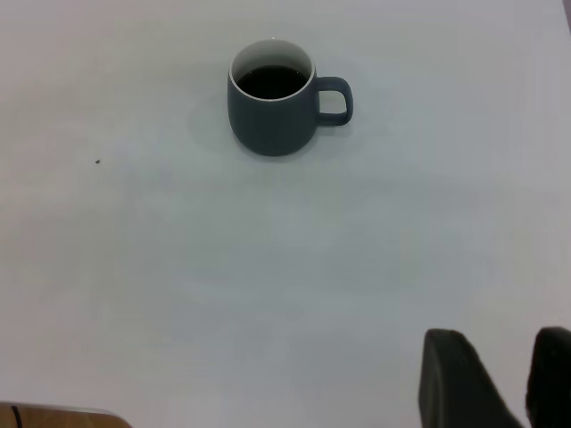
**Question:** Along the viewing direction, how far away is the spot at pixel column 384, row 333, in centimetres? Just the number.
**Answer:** 48.5

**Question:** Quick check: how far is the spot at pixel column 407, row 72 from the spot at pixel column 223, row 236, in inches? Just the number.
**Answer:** 11.8

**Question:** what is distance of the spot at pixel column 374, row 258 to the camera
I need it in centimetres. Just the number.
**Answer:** 52.1

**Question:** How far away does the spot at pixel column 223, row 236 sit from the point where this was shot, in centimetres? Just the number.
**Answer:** 53.0

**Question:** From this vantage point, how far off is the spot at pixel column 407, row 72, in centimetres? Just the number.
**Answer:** 64.0

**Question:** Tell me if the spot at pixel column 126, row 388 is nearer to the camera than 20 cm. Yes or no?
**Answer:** No.

